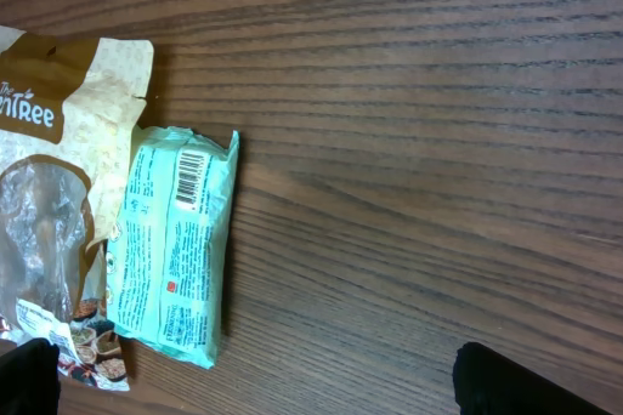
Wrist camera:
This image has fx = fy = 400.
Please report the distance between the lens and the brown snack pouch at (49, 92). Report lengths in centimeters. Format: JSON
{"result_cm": 20.9}
